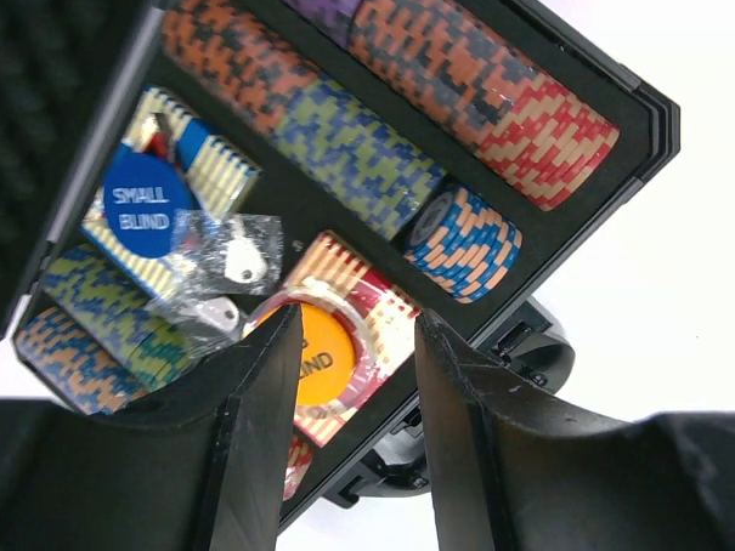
the orange BIG BLIND disc ahead of fingertips along the approach axis (centimetres) ... 2.2
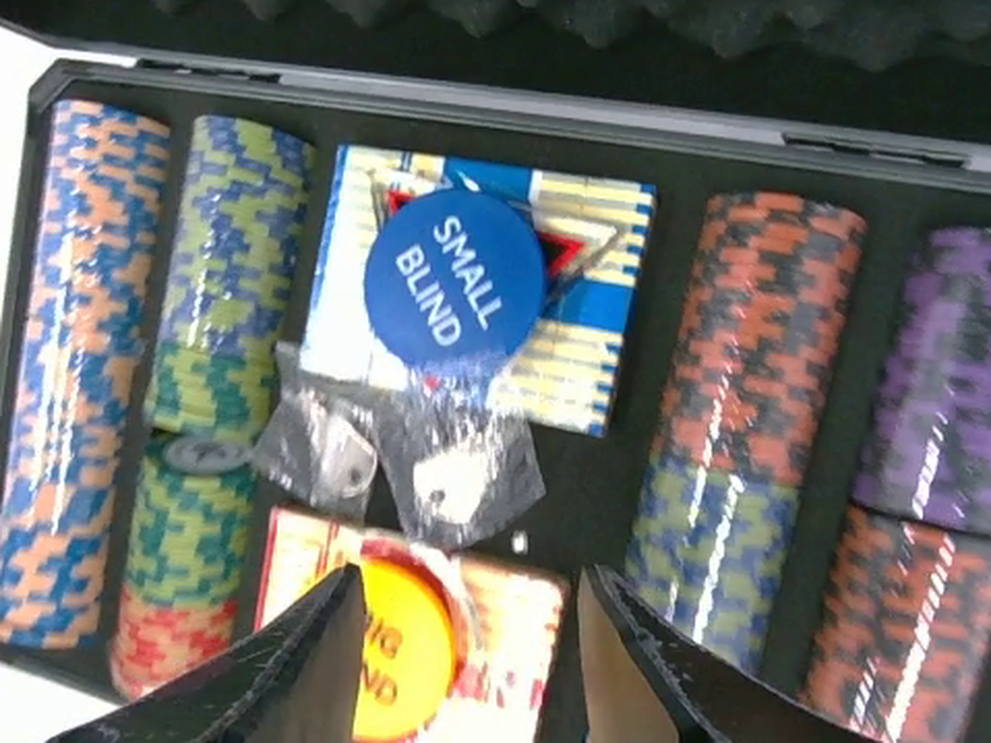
the blue disc ahead of fingertips along the approach axis (centimetres) ... 9.1
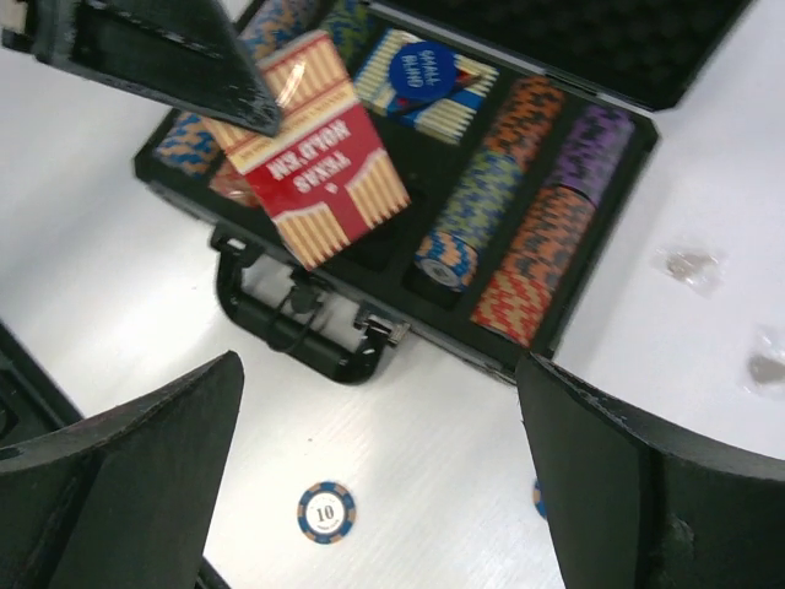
the blue disc at [423, 70] ahead of fingertips along the approach axis (centimetres) ... 25.4
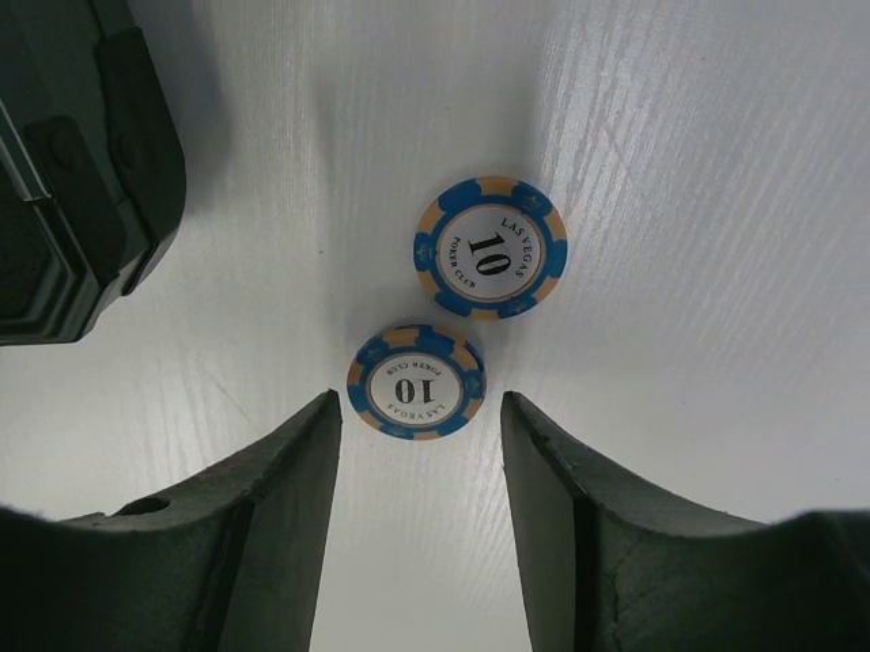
the outer chip at [491, 243] ahead of fingertips along the approach axis (centimetres) ... 2.6
